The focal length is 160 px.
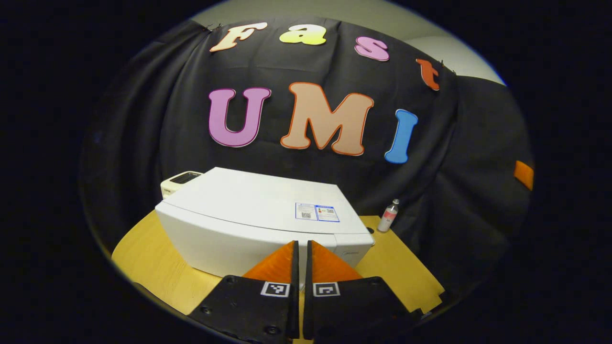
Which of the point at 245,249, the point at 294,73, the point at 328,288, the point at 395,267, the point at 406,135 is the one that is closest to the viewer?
the point at 328,288

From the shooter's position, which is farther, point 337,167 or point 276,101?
point 337,167

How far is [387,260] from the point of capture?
0.419 metres

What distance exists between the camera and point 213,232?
0.181 meters

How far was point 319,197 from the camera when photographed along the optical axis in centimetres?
36.5

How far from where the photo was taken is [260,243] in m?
0.189

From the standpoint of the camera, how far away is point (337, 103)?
0.549 meters

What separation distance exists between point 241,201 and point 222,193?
5.4cm

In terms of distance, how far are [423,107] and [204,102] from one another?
1.087 meters

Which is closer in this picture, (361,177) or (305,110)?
(305,110)

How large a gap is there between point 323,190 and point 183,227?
1.145ft

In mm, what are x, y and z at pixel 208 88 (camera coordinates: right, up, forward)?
(-459, 468, 508)

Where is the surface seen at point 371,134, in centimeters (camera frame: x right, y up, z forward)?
(29.0, 20.0, 59.9)

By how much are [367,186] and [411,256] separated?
1.438ft

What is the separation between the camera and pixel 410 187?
2.302ft

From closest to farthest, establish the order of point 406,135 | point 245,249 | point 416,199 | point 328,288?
point 328,288 < point 245,249 < point 406,135 < point 416,199

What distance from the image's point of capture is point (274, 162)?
0.641 m

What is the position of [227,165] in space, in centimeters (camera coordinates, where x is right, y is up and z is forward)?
(-35.6, 4.9, 63.8)

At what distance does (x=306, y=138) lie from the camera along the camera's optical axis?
0.607 meters

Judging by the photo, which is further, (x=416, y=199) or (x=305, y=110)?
(x=416, y=199)

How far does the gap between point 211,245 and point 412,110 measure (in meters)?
0.912

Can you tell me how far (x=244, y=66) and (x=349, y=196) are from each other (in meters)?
0.868

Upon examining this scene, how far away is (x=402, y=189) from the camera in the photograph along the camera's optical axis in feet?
2.224
